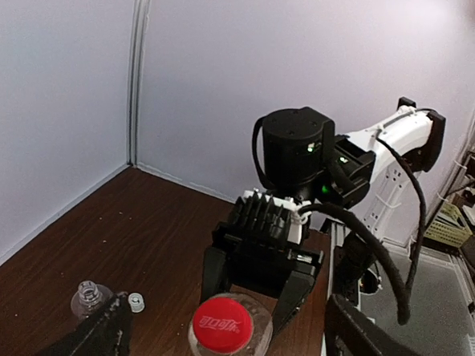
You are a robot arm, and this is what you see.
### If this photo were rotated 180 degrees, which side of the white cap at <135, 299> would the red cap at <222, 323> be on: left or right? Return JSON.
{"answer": "left"}

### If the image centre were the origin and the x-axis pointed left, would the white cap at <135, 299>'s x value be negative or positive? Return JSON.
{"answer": "positive"}

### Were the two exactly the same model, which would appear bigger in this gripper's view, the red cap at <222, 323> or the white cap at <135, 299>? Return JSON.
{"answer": "the red cap"}

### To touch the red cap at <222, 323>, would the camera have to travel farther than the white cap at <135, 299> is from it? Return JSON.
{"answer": "no"}

